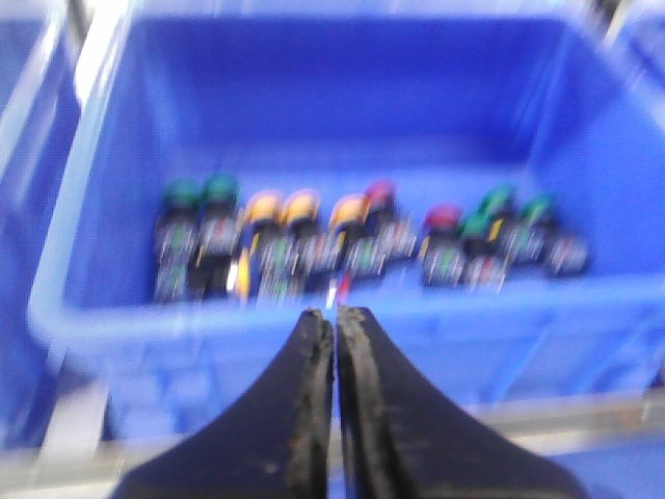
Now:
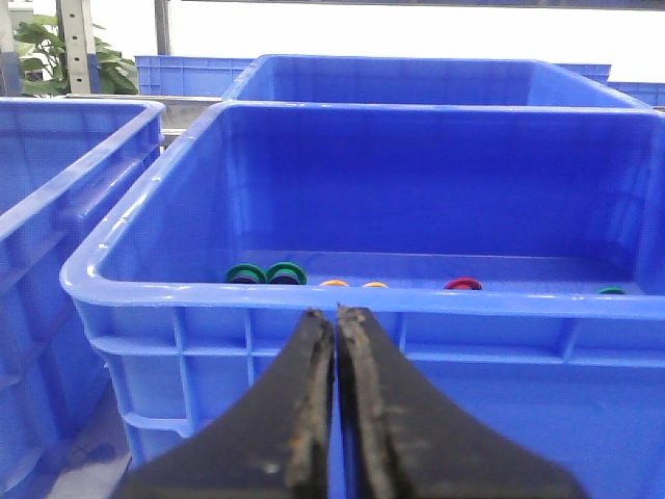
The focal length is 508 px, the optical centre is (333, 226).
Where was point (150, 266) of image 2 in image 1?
[99, 248]
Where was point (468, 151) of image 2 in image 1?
[387, 56]
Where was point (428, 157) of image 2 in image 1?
[350, 62]
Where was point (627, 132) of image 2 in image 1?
[535, 35]
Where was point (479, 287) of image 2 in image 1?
[396, 194]
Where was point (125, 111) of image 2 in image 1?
[27, 25]
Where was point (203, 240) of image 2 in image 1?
[136, 179]
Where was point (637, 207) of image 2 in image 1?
[536, 104]
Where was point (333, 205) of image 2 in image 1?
[258, 109]
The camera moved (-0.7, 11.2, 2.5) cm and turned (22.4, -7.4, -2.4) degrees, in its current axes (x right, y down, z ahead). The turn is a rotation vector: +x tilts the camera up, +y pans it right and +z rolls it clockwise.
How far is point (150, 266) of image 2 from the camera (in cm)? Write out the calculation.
Match in image 1: (99, 248)
Lens distortion: small
With the camera's turn undone = (99, 248) rotated by (-22.4, 7.4, 2.4) degrees = (152, 445)
Shift in y = 445 - 266 = 179 px
Pixels from centre = 445 - 226 = 219 px
Depth = (focal length * move down - pixels from centre * move ahead) / shift = (508 * 11.2 - 219 * 2.5) / 179 = (5689.6 - 547.5) / 179 = 5142.1 / 179 = 28.7 cm
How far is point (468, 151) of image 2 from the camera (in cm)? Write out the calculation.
Match in image 1: (387, 56)
Lens distortion: small
With the camera's turn undone = (387, 56) rotated by (-22.4, 7.4, 2.4) degrees = (454, 263)
Shift in y = 263 - 151 = 112 px
Pixels from centre = 263 - 226 = 37 px
Depth = (focal length * move down - pixels from centre * move ahead) / shift = (508 * 11.2 - 37 * 2.5) / 112 = (5689.6 - 92.5) / 112 = 5597.1 / 112 = 50.0 cm
